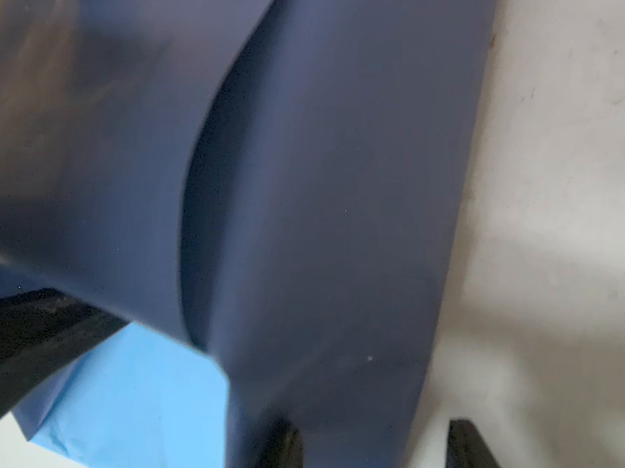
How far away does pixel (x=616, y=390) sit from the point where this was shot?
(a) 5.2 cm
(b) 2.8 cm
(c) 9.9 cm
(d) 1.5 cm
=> c
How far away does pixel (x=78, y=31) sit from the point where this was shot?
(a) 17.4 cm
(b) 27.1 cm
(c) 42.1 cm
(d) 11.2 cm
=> d
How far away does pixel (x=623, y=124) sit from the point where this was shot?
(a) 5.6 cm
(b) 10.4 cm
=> b
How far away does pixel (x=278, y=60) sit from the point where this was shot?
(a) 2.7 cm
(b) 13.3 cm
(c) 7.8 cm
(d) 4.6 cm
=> c
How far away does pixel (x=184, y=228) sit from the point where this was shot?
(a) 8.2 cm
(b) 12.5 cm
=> a
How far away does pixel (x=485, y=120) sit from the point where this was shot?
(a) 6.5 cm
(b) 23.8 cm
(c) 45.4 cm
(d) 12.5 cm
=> d
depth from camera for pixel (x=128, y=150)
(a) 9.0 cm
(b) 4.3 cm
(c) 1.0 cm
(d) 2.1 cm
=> a
